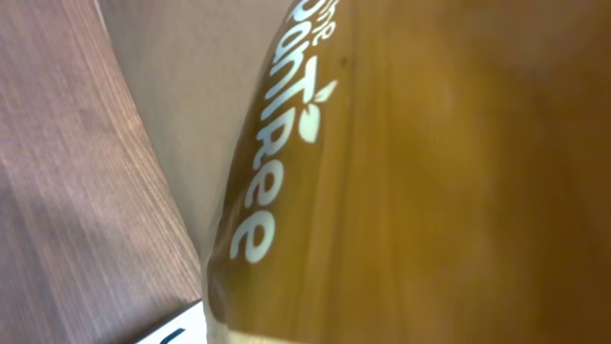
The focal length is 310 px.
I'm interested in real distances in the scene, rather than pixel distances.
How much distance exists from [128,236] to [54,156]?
0.364ft

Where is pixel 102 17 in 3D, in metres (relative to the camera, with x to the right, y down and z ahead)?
(-0.296, -0.226, 0.453)

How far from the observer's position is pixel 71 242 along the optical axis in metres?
0.295

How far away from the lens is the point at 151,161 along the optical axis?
1.350ft

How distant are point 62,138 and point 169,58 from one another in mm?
169

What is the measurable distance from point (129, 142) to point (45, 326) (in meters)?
0.218

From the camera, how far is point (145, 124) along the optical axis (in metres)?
0.430

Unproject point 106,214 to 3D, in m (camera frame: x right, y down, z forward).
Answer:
(-0.214, 0.047, 0.334)

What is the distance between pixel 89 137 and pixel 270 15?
25.2 centimetres

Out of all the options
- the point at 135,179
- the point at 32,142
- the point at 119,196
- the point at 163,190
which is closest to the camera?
the point at 32,142

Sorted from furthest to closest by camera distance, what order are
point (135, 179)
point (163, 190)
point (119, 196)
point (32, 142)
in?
point (163, 190), point (135, 179), point (119, 196), point (32, 142)

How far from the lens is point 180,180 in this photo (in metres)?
0.429

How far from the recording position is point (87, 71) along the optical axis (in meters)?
0.393

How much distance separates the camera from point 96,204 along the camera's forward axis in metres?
0.331

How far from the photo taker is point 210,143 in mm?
403

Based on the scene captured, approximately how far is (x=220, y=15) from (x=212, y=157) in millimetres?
177

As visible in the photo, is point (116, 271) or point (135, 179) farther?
point (135, 179)

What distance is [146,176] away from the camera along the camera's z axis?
1.301 ft

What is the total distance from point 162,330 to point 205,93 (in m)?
0.274

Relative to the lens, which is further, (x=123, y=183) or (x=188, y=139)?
(x=188, y=139)

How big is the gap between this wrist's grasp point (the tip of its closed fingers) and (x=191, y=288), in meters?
0.332

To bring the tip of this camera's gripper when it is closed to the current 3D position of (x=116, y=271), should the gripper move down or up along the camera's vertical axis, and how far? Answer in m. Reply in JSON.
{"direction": "down", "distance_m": 0.069}

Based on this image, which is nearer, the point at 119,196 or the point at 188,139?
the point at 119,196

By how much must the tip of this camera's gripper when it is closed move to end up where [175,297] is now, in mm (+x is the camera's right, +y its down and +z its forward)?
(-147, 111, 260)

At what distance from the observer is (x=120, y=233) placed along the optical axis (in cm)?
33.7

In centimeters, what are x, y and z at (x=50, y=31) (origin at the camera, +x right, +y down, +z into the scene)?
(-31.0, -17.1, 37.6)
